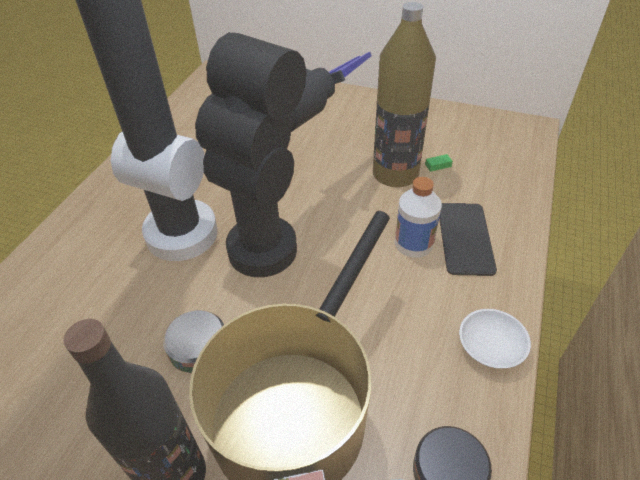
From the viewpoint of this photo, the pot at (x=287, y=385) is 69.1 centimeters away.
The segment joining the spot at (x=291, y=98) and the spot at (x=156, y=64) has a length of 17.5 centimeters.
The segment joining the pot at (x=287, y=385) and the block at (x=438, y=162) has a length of 51.7 centimeters.
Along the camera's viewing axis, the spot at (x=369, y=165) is 100.5 centimeters out.
